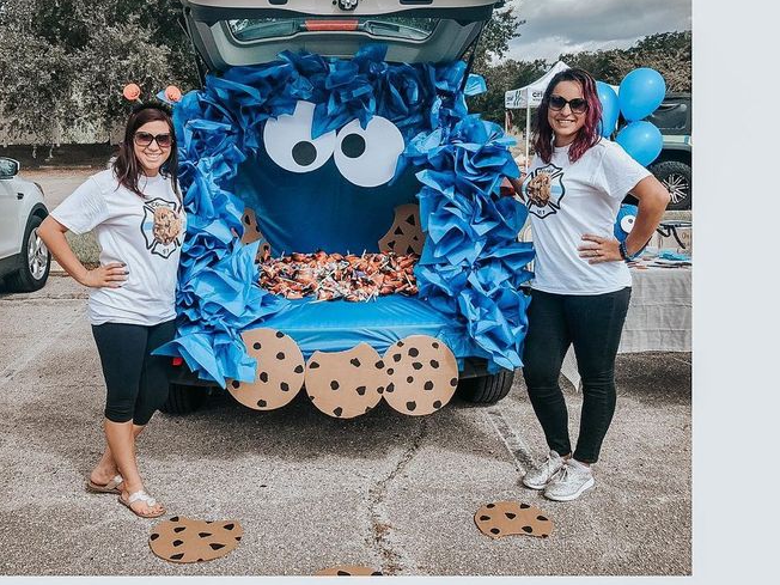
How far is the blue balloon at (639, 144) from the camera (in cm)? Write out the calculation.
Opposite edges: (622, 126), (655, 160)
Actual size ~ 23.8 cm
Size in pixels = sqrt((655 - 622)**2 + (160 - 126)**2) = 47 px
Focal length ~ 640 px
Depth = focal length * actual size / size in pixels = 640 * 23.8 / 47 = 324.1 cm
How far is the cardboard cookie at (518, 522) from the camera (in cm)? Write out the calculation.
Opposite edges: (473, 521), (551, 520)
Actual size ~ 29.3 cm
Size in pixels = sqrt((551 - 473)**2 + (521 - 520)**2) = 78 px
Depth = focal length * actual size / size in pixels = 640 * 29.3 / 78 = 240.4 cm
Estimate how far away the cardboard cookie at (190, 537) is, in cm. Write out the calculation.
Opposite edges: (148, 537), (239, 544)
Actual size ~ 32.5 cm
Size in pixels = sqrt((239 - 148)**2 + (544 - 537)**2) = 91 px
Depth = focal length * actual size / size in pixels = 640 * 32.5 / 91 = 228.6 cm
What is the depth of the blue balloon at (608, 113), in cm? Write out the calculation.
Opposite edges: (606, 82), (611, 138)
Actual size ~ 28.0 cm
Size in pixels = sqrt((611 - 606)**2 + (138 - 82)**2) = 56 px
Depth = focal length * actual size / size in pixels = 640 * 28.0 / 56 = 320.0 cm
